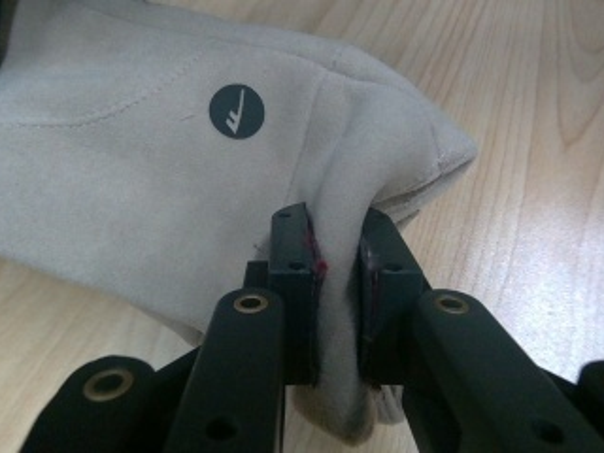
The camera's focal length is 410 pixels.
Is point (448,206) located more distant from the camera compared to the glove at pixel (125,161)? Reply YES or NO.
Answer: YES.
Which is the closer of the two, point (601,274) or point (393,363)? Tell me briefly.
Answer: Going with point (393,363).
Is point (195,146) or point (595,36) the nearer one? Answer in a sentence.
Answer: Point (195,146) is nearer the lens.
How much distance separates the camera from point (542,184)? Tell me briefly.
Answer: About 148 millimeters.
Give me the depth of point (178,242). Tell me briefly.
Answer: 114 millimeters or so.
